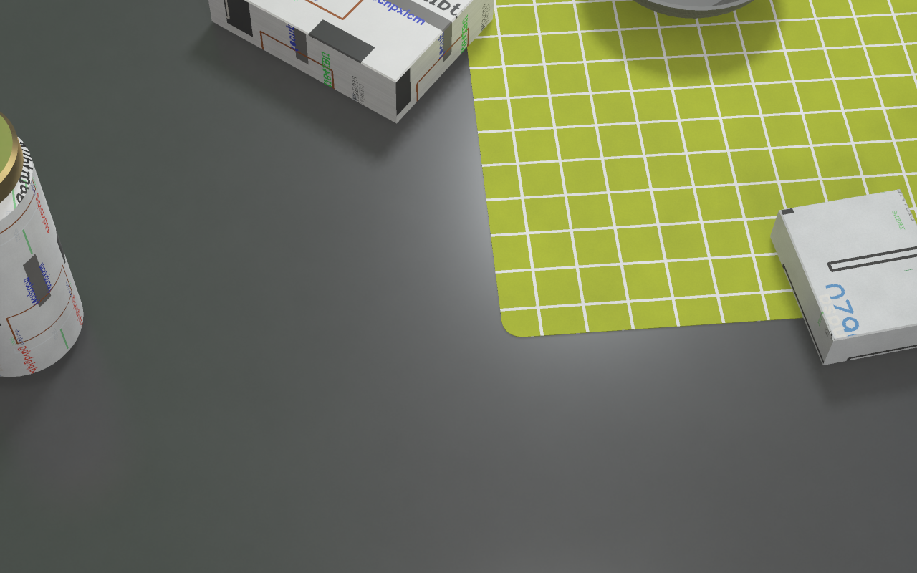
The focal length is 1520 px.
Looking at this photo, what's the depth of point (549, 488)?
It's 764 millimeters away.

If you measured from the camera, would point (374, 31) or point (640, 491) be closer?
That's point (640, 491).

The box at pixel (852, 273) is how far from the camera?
The camera is 807 millimeters from the box at pixel (852, 273).

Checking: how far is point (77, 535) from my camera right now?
745 millimeters, roughly.

